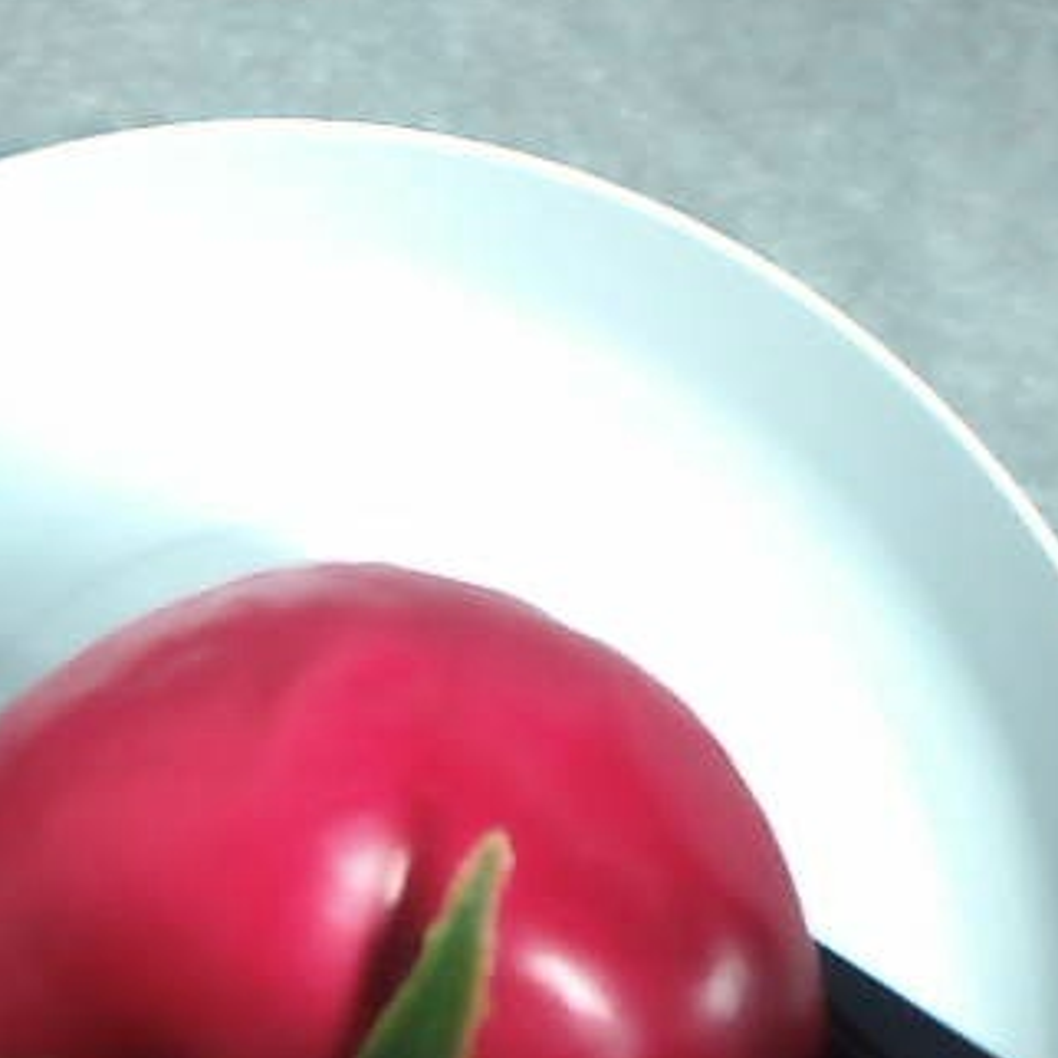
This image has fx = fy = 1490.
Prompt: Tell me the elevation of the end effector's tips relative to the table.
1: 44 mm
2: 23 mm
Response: 1: 44 mm

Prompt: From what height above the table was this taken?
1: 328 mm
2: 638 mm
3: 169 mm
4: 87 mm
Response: 3: 169 mm

